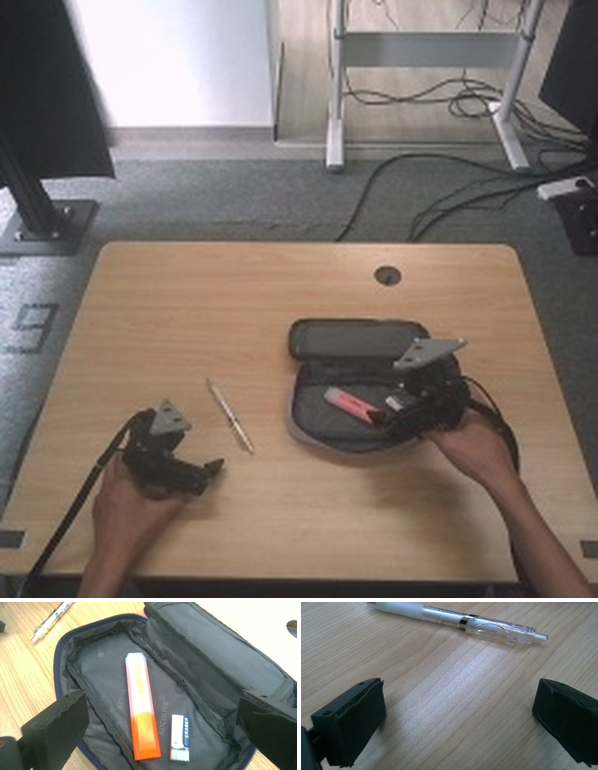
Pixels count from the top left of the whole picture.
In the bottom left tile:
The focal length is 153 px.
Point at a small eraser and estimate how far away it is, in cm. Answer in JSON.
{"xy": [180, 736], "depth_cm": 14.8}
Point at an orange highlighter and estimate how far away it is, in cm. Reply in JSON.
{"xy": [142, 710], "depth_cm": 15.3}
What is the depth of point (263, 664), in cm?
18.0
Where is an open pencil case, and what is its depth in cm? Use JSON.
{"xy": [223, 665], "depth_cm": 16.0}
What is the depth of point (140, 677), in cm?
17.0
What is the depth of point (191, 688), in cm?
18.2
